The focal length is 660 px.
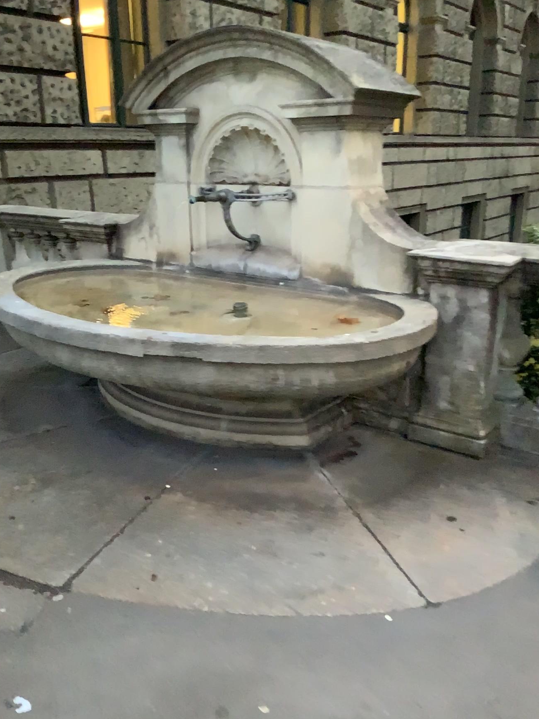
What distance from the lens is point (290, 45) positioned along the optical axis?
3.54m

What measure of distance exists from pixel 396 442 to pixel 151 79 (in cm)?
271

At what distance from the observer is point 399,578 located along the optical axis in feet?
8.21

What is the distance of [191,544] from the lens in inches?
107

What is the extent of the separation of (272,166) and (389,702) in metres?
3.03

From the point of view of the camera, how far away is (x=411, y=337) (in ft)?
9.71

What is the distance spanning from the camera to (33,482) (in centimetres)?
322

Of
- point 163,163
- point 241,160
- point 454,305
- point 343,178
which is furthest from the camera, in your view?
point 163,163

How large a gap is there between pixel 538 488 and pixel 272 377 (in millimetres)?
1421

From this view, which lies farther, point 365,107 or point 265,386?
point 365,107

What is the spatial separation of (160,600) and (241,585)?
0.30 meters

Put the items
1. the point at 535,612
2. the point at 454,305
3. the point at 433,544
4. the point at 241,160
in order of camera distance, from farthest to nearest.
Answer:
the point at 241,160 → the point at 454,305 → the point at 433,544 → the point at 535,612

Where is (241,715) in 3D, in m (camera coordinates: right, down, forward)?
(-0.08, 1.03, 1.89)

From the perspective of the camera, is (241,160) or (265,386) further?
(241,160)

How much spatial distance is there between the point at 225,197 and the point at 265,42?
0.92 m

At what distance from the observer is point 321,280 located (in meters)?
3.90

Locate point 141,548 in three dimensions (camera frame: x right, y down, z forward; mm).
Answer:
(-525, 776, 2697)

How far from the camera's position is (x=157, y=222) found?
459 centimetres

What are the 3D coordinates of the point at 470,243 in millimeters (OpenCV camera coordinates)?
(1051, -604, 3426)

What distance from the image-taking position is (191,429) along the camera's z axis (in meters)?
3.63

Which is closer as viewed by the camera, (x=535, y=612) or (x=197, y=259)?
(x=535, y=612)

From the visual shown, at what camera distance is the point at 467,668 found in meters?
2.06

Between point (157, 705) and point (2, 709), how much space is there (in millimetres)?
454
